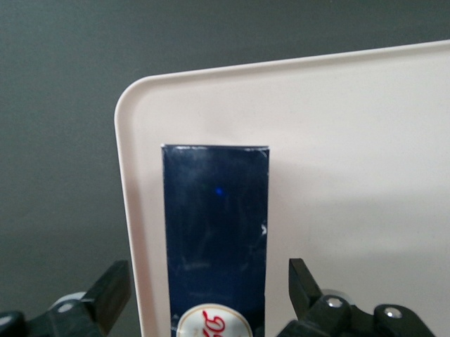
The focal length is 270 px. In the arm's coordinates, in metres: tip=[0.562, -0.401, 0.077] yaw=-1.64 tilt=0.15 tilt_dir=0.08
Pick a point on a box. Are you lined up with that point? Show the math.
Box: at (215, 225)
Spot straight below the gripper: (206, 259)
Offset right in the picture ≈ 0.006 m
Offset up in the picture ≈ 0.024 m
Picture right, in the arm's axes = (cos(yaw), sin(yaw)) = (cos(-1.64), sin(-1.64)) = (-0.069, -0.998)
Picture up, in the arm's axes = (-sin(yaw), cos(yaw)) = (0.998, -0.069)
Move = offset right × picture right + offset up × picture up = 0.006 × (-0.069, -0.998) + 0.024 × (0.998, -0.069) = (0.024, -0.008) m
Goal = tip + move = (0.562, -0.401) + (0.024, -0.008) = (0.586, -0.409) m
Length of the move = √(0.024² + (-0.008)²) = 0.025 m
Lined up (within 0.02 m)? 0.025 ≥ 0.02, so no
